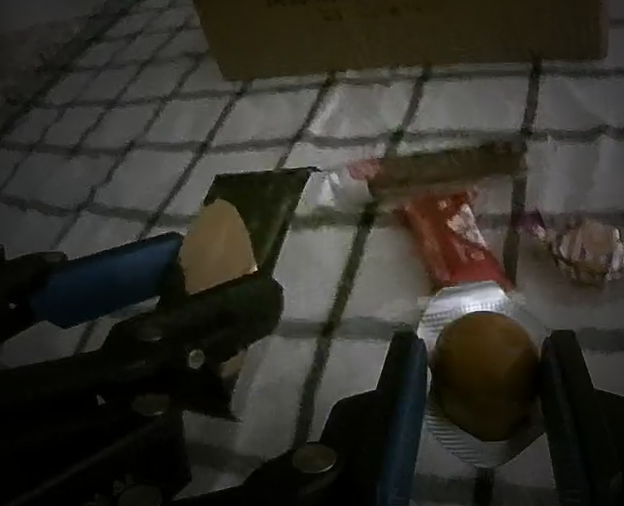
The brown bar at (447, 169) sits 22.3 cm from the camera.
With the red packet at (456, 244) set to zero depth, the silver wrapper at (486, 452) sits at -7.5 cm.
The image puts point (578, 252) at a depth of 17.3 cm.
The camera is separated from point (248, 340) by 15.7 cm.
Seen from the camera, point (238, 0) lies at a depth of 30.7 cm.
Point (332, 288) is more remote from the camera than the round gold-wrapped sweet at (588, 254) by 4.9 cm.
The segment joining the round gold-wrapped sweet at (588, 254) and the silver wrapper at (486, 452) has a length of 8.7 cm.
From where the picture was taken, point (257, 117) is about 31.9 cm away.
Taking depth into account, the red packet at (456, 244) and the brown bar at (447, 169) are 4.5 cm apart.
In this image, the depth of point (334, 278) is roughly 22.2 cm.
